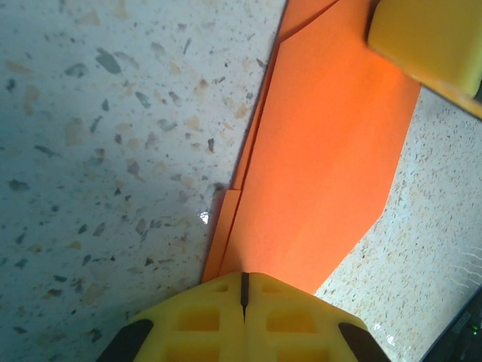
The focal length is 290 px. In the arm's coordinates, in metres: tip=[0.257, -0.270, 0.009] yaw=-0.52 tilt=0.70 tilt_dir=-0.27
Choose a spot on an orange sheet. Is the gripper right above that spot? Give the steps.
Orange sheet: at (318, 161)
Going straight down, the gripper lands at: (240, 284)
Error right in the image: about 0.034 m
Error up in the image: about 0.035 m
Image right, in the arm's axes = (cos(yaw), sin(yaw)) = (cos(-0.52), sin(-0.52)) = (0.868, -0.497)
Image up, in the arm's axes = (-sin(yaw), cos(yaw)) = (0.497, 0.868)
Move = error right * image right + error up * image up = 0.034 * (0.868, -0.497) + 0.035 * (0.497, 0.868) = (0.047, 0.013) m
Target = tip + move = (0.257, -0.270) + (0.047, 0.013) = (0.304, -0.257) m
Distance to move = sqrt(0.047^2 + 0.013^2) = 0.049 m
Lined up (within 0.02 m)? 0.049 >= 0.02, so no
